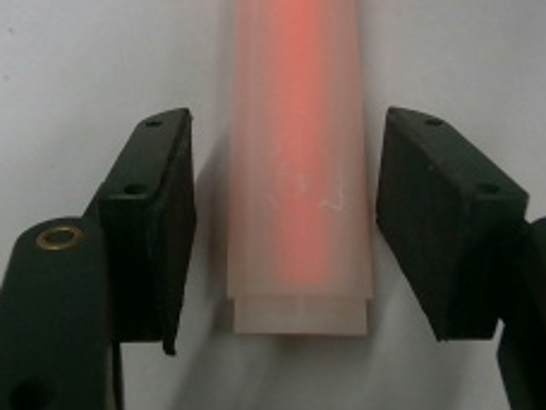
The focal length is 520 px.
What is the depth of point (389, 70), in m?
0.119
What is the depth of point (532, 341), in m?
0.064
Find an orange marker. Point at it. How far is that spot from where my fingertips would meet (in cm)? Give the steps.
Where the fingertips would meet: pixel (297, 184), depth: about 11.2 cm
Orange marker: pixel (295, 128), depth: about 9.5 cm
Ahead = object depth - fingertip depth = 9.5 - 11.2 = -1.7 cm
Right of the fingertips: about -0.2 cm
Down from the fingertips: about -1.1 cm
Total distance = sqrt(ahead^2 + right^2 + down^2) = sqrt((-1.7)^2 + (-0.2)^2 + (-1.1)^2) = 2.0 cm
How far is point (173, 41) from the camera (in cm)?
12.1
